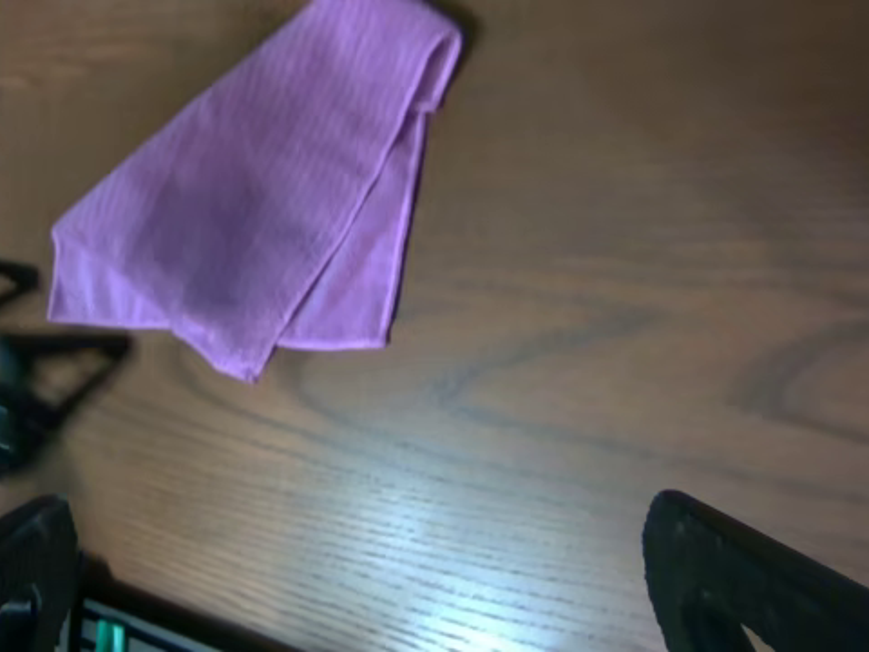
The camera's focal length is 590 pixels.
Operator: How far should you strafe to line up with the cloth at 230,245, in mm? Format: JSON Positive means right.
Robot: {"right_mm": -79}
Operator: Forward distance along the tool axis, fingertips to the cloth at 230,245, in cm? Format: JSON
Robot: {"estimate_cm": 29.1}
